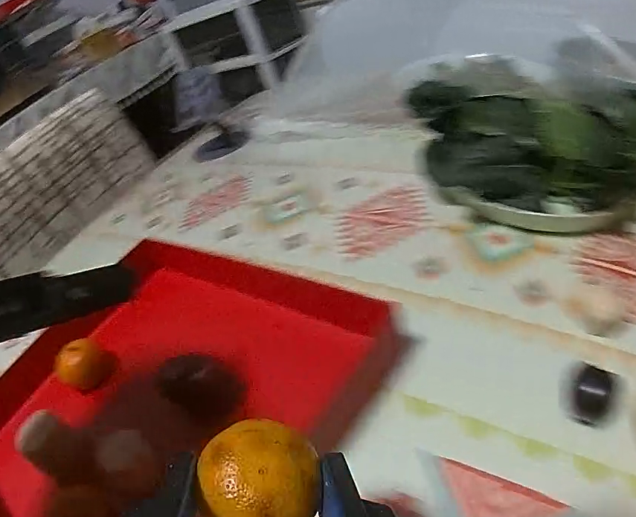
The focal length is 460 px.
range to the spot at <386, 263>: 30.9 cm.
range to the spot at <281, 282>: 27.7 cm.
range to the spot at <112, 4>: 166.0 cm.
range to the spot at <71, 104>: 69.3 cm.
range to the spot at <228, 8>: 128.7 cm.
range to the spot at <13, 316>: 12.6 cm.
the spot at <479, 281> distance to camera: 27.5 cm.
